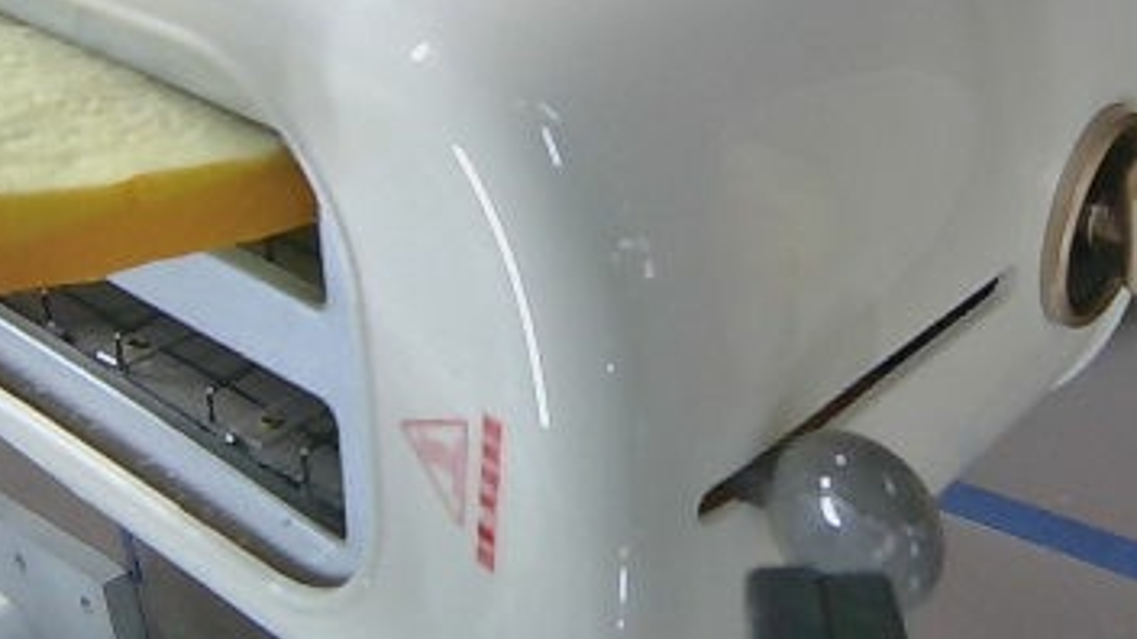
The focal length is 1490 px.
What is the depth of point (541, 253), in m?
0.18
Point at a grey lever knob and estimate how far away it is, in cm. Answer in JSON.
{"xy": [847, 514], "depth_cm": 18.2}
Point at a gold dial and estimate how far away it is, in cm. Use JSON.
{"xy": [1112, 227], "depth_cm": 25.9}
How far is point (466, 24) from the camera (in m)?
0.18
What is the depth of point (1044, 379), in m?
0.27
